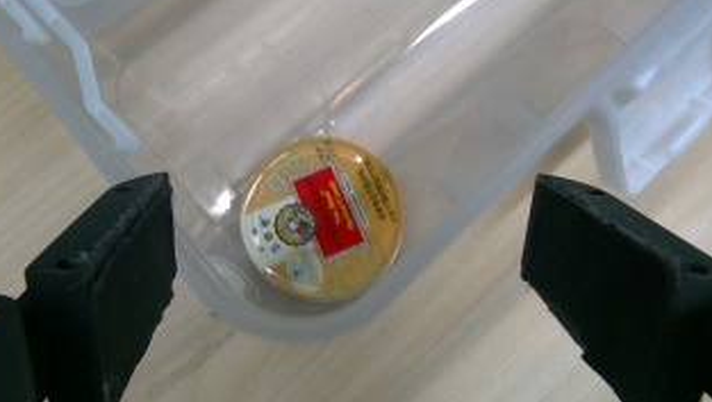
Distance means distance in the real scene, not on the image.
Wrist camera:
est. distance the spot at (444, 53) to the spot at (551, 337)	144 mm.
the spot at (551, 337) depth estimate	228 mm.
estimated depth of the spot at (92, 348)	65 mm.
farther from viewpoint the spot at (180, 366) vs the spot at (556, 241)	The spot at (180, 366).
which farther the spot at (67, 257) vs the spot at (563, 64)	The spot at (563, 64).
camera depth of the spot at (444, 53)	257 mm.
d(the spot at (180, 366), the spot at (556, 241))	184 mm.
